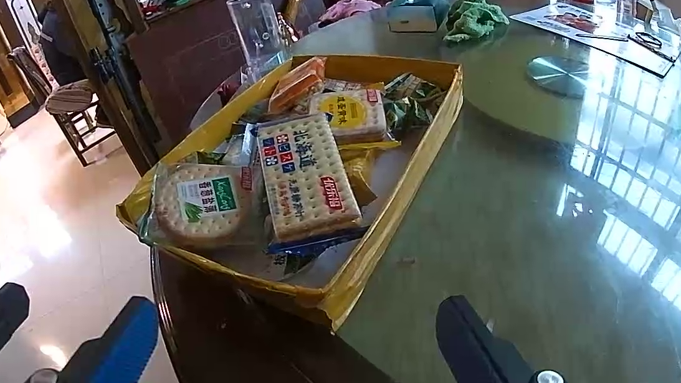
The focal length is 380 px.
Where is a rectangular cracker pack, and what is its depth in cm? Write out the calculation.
Pixel: (308, 174)
Endpoints: (264, 185), (344, 168)
Size in pixels = sqrt((344 - 264)**2 + (185 - 168)**2) = 82 px
True size ~ 5.5 cm
Depth = focal length * true size / size in pixels = 380 * 5.5 / 82 = 25.5 cm
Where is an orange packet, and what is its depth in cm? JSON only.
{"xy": [296, 85], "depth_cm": 37.0}
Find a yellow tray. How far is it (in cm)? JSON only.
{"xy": [399, 193], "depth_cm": 25.0}
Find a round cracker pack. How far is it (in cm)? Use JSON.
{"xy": [199, 202], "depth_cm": 27.6}
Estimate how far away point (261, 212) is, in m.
0.279
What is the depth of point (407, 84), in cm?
37.5
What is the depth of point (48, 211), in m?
2.044
